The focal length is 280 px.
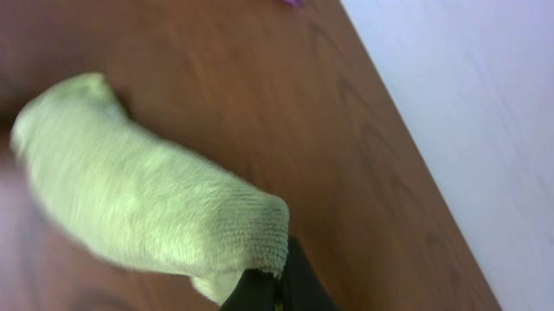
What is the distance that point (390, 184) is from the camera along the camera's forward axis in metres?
0.507

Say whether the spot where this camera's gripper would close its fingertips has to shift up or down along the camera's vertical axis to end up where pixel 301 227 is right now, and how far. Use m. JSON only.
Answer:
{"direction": "down", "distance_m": 0.071}

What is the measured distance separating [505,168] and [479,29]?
23.0cm

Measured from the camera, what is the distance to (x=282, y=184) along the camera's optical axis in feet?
1.338

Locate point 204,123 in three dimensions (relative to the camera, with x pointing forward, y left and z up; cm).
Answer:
(37.4, 9.3, 4.2)

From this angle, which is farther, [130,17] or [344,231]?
[344,231]

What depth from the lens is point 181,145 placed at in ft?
1.160

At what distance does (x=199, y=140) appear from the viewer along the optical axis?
1.200 feet

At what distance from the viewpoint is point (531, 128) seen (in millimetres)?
419

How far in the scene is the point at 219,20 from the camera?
0.417 m

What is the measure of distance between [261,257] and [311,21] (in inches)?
20.04

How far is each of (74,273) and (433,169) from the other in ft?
1.967

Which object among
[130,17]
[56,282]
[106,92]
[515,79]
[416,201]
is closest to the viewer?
[56,282]

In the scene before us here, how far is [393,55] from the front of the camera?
0.527 meters

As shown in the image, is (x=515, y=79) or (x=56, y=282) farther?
(x=515, y=79)

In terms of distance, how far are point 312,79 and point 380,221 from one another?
269 millimetres

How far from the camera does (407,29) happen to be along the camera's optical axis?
491mm

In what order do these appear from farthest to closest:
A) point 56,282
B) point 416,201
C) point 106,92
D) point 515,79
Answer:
point 416,201 → point 515,79 → point 106,92 → point 56,282

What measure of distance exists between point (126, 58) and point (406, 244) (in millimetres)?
522

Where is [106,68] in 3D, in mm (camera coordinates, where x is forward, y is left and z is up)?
(332, 200, 102)

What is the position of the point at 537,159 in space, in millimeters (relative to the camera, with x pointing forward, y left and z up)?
(430, -406, -8)

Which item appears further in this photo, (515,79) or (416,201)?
(416,201)

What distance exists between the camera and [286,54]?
0.461m

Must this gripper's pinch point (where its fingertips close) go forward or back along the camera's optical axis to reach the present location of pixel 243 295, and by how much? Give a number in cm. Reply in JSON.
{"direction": "back", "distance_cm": 3.6}

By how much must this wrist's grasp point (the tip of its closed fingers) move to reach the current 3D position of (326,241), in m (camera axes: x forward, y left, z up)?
(0.327, -0.079, -0.097)

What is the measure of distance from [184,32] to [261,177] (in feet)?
0.751

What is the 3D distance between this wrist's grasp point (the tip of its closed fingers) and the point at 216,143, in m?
0.295
